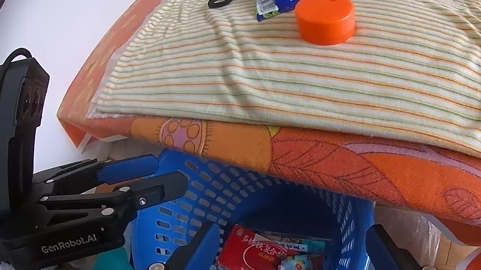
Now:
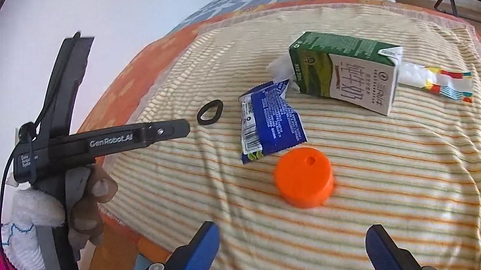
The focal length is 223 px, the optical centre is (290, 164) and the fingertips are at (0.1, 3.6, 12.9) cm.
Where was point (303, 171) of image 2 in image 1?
[324, 5]
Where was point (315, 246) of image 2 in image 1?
[343, 75]
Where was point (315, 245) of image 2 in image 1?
[343, 74]
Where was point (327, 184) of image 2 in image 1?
[350, 14]
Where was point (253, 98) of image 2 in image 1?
out of view
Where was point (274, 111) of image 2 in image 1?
out of view
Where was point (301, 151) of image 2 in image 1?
out of view
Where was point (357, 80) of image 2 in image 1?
out of view
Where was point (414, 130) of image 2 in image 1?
[428, 4]
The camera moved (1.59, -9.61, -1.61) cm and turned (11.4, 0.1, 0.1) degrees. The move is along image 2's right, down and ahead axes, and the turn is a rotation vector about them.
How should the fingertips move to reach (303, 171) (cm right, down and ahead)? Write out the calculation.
Match in image 1: (324, 5)
Lens distortion: too large to triangulate
Estimated depth ≈ 17.1 cm
Right of the camera = (x − centre x) × depth ÷ focal length = (303 − 290) × 17.1 ÷ 223 = 1.0 cm
Down from the camera = (y − centre y) × depth ÷ focal length = (171 − 164) × 17.1 ÷ 223 = 0.5 cm
From the fingertips = (right, down, depth) − fingertips = (1.0, 0.5, 17.1) − (0.1, 3.6, 12.9) = (0.9, -3.1, 4.2) cm
Between the fingers? no
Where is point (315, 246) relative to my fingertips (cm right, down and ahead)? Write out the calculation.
Match in image 1: (343, 75)
Lens distortion: too large to triangulate
Estimated depth ≈ 16.4 cm
Right of the camera ≈ 2.0 cm
Down from the camera ≈ 6.4 cm
From the fingertips = (right, down, depth) − fingertips = (2.0, 6.4, 16.4) − (0.1, 3.6, 12.9) = (1.9, 2.8, 3.5) cm
Between the fingers? no
